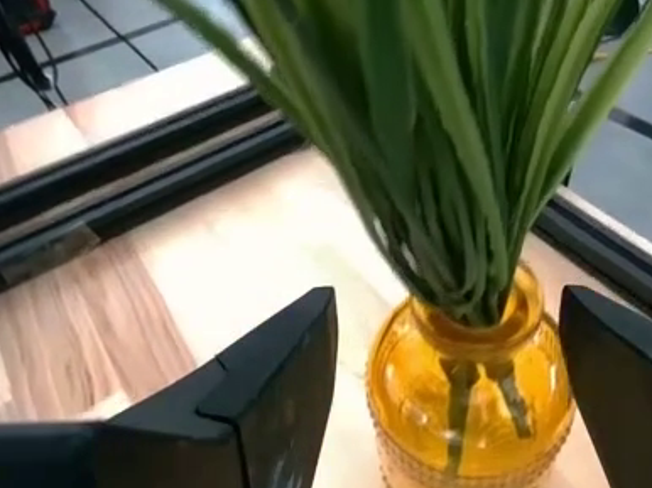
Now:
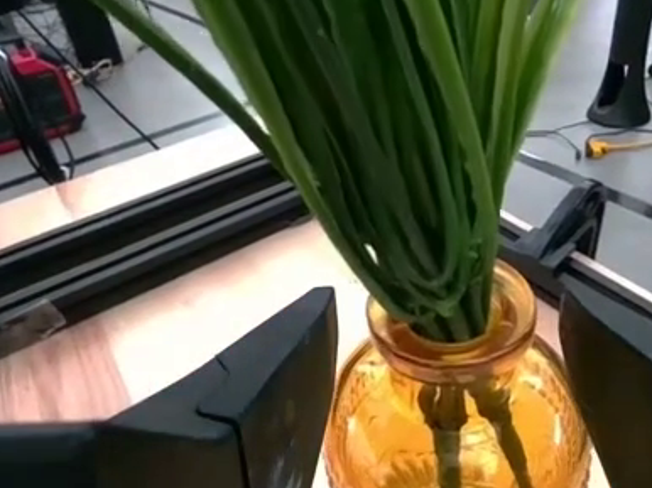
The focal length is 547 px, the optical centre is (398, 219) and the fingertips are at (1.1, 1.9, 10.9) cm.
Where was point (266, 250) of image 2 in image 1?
[273, 175]
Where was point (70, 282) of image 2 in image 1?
[99, 205]
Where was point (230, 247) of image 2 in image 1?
[239, 171]
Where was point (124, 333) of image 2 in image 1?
[153, 250]
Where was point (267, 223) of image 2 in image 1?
[271, 150]
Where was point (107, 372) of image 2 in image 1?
[144, 285]
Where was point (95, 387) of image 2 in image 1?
[136, 298]
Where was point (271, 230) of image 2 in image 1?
[275, 156]
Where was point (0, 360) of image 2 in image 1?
[47, 273]
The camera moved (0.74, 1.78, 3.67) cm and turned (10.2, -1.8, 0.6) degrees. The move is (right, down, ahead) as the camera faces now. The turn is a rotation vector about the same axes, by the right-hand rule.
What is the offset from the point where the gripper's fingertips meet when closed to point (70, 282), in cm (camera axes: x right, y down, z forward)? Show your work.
Same point in image 1: (99, 205)
Lens distortion: small
With the camera's turn undone = (99, 205) rotated by (-10.2, 1.8, -0.6) degrees = (118, 306)
Parallax in x = 118 - 70 = 48 px
Pixels from centre = 118 - 398 = -280 px
Depth = (focal length · move right - pixels from centre · move ahead) / parallax = (547 · 0.74 - (-280) · 3.67) / 48 = (404.78 - (-1027.6)) / 48 = 1432.38 / 48 = 29.8 cm
Right of the camera ≈ -18.1 cm
Down from the camera ≈ 3.5 cm
From the fingertips = (right, down, depth) - fingertips = (-18.1, 3.5, 29.8) - (1.1, 1.9, 10.9) = (-19.2, 1.6, 18.9) cm
Would the fingertips close on that exact spot? no
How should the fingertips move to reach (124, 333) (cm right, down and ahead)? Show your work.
Same point in image 1: (153, 250)
Lens distortion: small
With the camera's turn undone = (153, 250) rotated by (-10.2, 1.8, -0.6) degrees = (168, 351)
Parallax in x = 168 - 124 = 44 px
Pixels from centre = 168 - 398 = -230 px
Depth = (focal length · move right - pixels from centre · move ahead) / parallax = (547 · 0.74 - (-230) · 3.67) / 44 = (404.78 - (-844.1)) / 44 = 1248.88 / 44 = 28.4 cm
Right of the camera ≈ -14.4 cm
Down from the camera ≈ 6.0 cm
From the fingertips = (right, down, depth) - fingertips = (-14.4, 6.0, 28.4) - (1.1, 1.9, 10.9) = (-15.5, 4.1, 17.5) cm
Would the fingertips close on that exact spot? no
